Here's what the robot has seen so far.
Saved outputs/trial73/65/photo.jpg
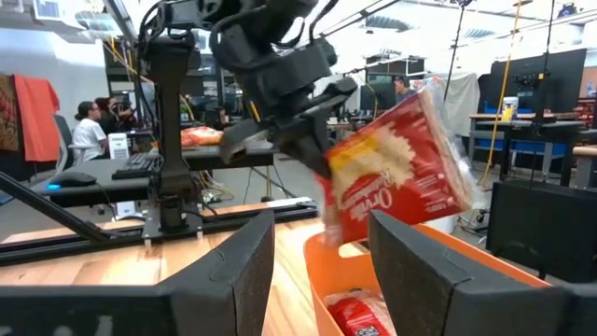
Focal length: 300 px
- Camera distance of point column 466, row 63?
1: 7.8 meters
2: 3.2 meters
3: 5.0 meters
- 3
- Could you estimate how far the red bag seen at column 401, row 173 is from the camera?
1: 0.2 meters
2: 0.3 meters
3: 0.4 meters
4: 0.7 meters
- 2
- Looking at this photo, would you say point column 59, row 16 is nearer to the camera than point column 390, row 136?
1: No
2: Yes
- 1
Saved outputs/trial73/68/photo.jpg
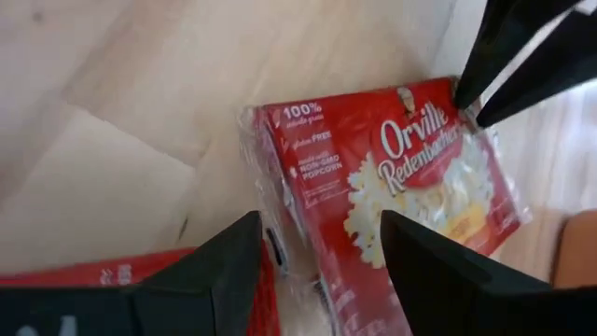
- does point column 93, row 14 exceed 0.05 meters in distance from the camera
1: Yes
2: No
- 1
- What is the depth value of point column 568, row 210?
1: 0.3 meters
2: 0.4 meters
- 1
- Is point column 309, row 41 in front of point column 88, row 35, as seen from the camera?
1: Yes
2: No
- 2
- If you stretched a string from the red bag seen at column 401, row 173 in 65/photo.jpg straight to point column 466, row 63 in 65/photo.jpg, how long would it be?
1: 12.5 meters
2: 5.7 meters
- 2
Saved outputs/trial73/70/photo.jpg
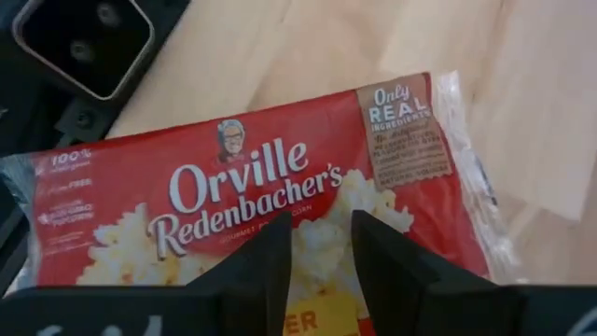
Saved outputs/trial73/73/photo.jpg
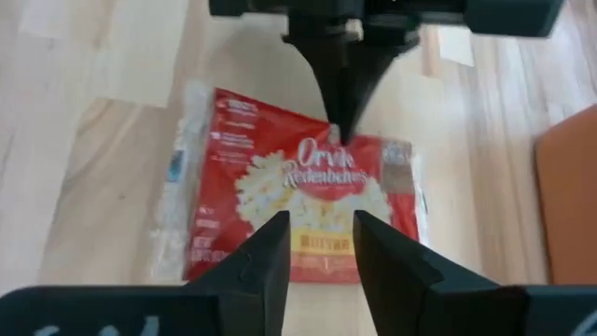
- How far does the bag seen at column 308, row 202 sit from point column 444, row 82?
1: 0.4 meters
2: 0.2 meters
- 2
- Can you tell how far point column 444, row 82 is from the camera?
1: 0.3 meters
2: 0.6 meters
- 1
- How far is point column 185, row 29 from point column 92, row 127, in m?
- 0.1 meters
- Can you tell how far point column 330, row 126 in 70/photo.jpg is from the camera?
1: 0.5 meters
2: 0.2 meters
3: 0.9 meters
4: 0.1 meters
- 4
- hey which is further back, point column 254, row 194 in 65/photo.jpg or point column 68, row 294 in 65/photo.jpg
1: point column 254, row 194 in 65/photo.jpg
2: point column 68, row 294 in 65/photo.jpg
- 1
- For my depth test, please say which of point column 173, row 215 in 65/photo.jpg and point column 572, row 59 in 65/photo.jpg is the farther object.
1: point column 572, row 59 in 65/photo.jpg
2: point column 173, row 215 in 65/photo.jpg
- 1
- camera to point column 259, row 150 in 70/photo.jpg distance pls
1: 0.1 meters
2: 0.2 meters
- 1
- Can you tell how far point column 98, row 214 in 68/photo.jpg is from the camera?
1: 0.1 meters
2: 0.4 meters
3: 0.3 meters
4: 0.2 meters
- 1
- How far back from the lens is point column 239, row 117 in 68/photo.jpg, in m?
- 0.1 meters
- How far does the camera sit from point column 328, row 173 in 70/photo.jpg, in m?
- 0.1 meters
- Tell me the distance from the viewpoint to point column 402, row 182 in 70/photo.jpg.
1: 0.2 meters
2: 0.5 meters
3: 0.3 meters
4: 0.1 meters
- 4
